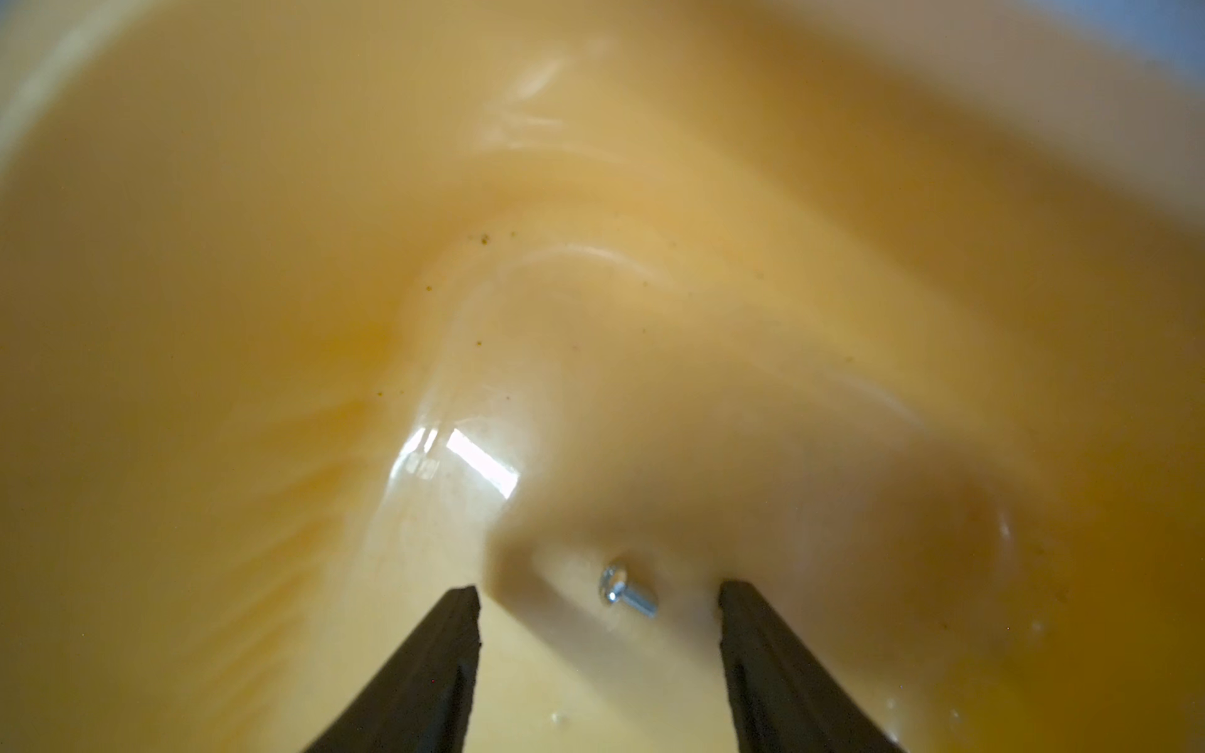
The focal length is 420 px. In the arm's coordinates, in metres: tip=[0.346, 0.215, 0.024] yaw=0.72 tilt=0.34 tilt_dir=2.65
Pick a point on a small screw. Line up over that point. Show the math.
Small screw: at (617, 589)
Going straight down, the gripper lands at: (602, 583)
Error right in the picture: about 0.004 m
Error up in the picture: about 0.000 m
Picture right, in the arm's axes = (cos(yaw), sin(yaw)) = (cos(0.72), sin(0.72)) = (0.752, 0.659)
Picture up, in the arm's axes = (-sin(yaw), cos(yaw)) = (-0.659, 0.752)
Move = error right * picture right + error up * picture up = 0.004 * (0.752, 0.659) + 0.000 * (-0.659, 0.752) = (0.003, 0.003) m
Target = tip + move = (0.346, 0.215) + (0.003, 0.003) = (0.349, 0.218) m
Distance to move = sqrt(0.003^2 + 0.003^2) = 0.004 m
Lined up before the move (within 0.02 m)? 0.004 < 0.02, so yes
